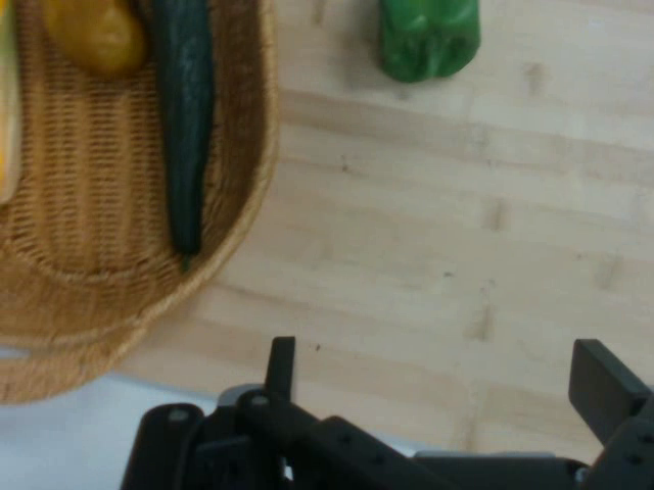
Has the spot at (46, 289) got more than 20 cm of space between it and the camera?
yes
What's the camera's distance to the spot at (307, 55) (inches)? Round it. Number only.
17
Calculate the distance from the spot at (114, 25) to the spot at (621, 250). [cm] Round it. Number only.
35
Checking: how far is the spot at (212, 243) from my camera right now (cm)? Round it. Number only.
40
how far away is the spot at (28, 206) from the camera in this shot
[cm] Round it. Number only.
42
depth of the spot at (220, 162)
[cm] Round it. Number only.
41
